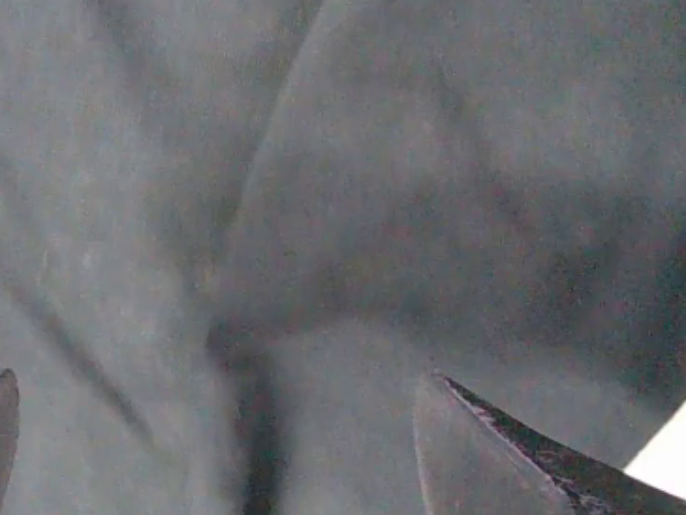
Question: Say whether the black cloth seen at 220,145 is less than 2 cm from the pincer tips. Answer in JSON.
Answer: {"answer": false}

